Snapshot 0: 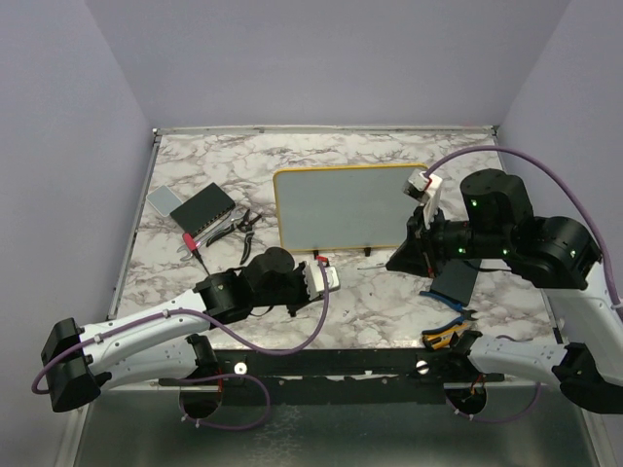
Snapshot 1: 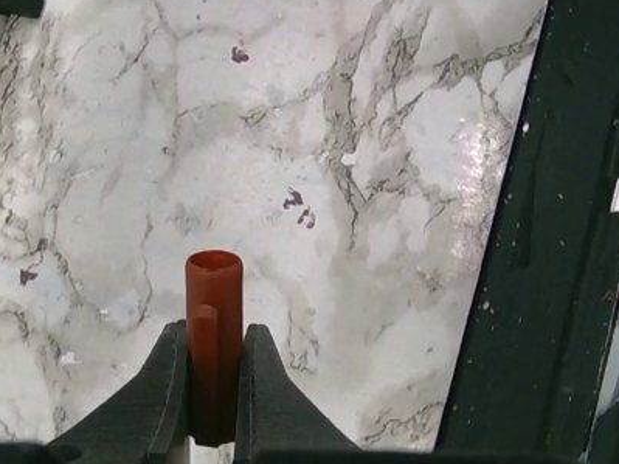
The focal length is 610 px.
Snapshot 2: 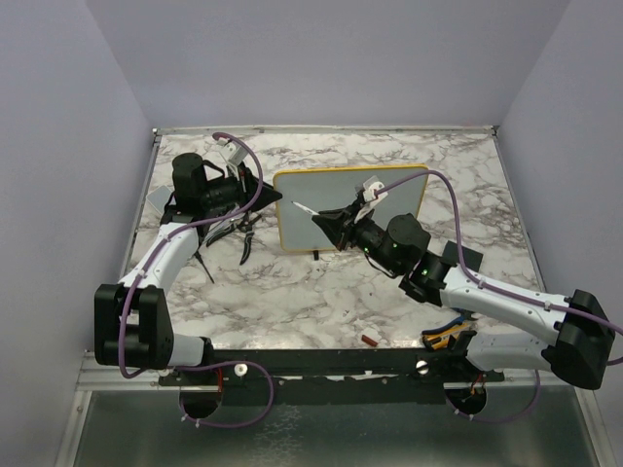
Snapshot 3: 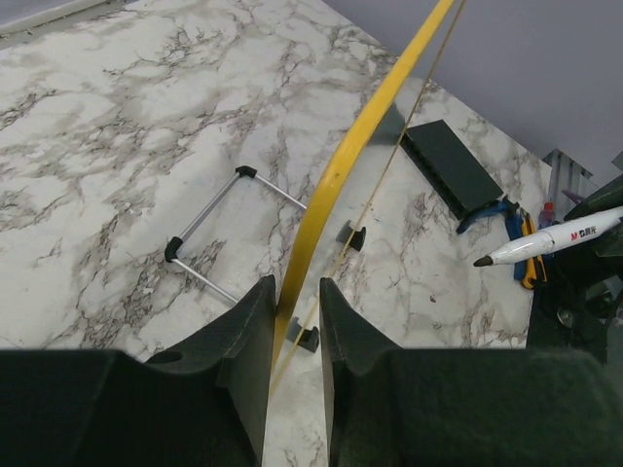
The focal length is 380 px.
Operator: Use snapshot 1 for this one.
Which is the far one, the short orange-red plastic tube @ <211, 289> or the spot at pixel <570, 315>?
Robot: spot at pixel <570, 315>
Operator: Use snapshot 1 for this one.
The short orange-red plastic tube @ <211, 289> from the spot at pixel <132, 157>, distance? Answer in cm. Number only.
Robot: 20.7
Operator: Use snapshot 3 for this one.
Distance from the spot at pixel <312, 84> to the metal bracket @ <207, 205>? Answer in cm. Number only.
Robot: 29.7
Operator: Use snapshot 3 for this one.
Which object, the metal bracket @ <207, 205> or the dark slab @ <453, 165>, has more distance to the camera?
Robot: dark slab
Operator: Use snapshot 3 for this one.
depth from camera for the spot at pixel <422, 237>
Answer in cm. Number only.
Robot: 51.2
